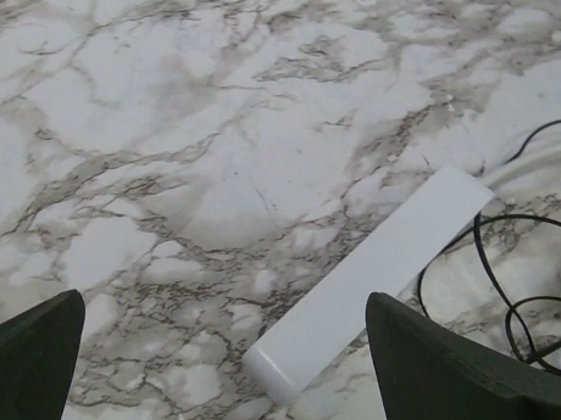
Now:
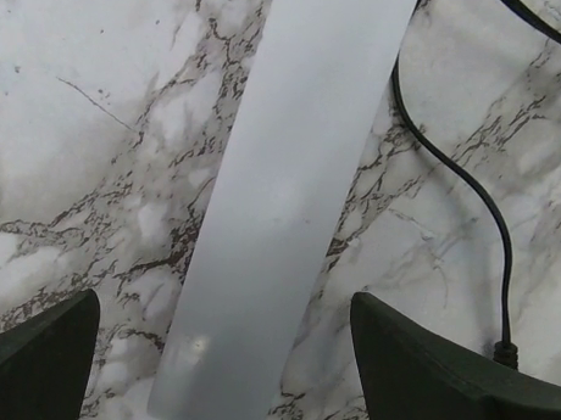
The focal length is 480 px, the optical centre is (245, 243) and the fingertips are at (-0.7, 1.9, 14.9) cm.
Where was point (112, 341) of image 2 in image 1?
[201, 332]
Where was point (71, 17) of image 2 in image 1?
[278, 168]
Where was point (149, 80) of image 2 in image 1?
[301, 214]
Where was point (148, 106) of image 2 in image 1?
[294, 225]
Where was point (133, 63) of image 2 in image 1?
[297, 203]
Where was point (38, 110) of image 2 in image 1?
[235, 195]
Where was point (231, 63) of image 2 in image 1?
[345, 229]
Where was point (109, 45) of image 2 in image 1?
[289, 189]
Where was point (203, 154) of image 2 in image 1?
[310, 261]
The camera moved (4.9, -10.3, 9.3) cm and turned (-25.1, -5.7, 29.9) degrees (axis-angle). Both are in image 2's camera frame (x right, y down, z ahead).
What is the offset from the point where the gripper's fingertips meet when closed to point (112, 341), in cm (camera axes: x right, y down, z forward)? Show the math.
Match in image 1: (201, 332)
Lens distortion: small
Without the rotation = (201, 332) rotated by (25.1, 5.7, -29.9) degrees = (243, 125)
Parallax in y = 125 - 341 = -216 px
Pixels from centre = 125 - 243 = -118 px
Depth = (focal length * move down - pixels from centre * move ahead) / parallax = (480 * (-10.3) - (-118) * 9.3) / (-216) = (-4944 - (-1097.4)) / (-216) = -3846.6 / (-216) = 17.8 cm
Right of the camera = (x - centre x) * depth / focal length = (112 - 245) * 17.8 / 480 = -4.9 cm
Down from the camera = (y - centre y) * depth / focal length = (341 - 243) * 17.8 / 480 = 3.6 cm
From the fingertips = (right, down, depth) - fingertips = (-4.9, 3.6, 17.8) - (-0.7, 1.9, 14.9) = (-4.2, 1.7, 2.9) cm
Would the fingertips close on that exact spot? no
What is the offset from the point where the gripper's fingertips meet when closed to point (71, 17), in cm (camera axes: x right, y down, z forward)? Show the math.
Match in image 1: (278, 168)
Lens distortion: small
Without the rotation = (278, 168) rotated by (25.1, 5.7, -29.9) degrees = (224, -94)
Parallax in x = 224 - 71 = 153 px
Pixels from centre = 224 - 245 = -21 px
Depth = (focal length * move right - pixels from centre * move ahead) / parallax = (480 * 4.9 - (-21) * 9.3) / 153 = (2352 - (-195.3)) / 153 = 2547.3 / 153 = 16.6 cm
Right of the camera = (x - centre x) * depth / focal length = (71 - 245) * 16.6 / 480 = -6.0 cm
Down from the camera = (y - centre y) * depth / focal length = (17 - 243) * 16.6 / 480 = -7.8 cm
From the fingertips = (right, down, depth) - fingertips = (-6.0, -7.8, 16.6) - (-0.7, 1.9, 14.9) = (-5.3, -9.7, 1.7) cm
Would the fingertips close on that exact spot? no
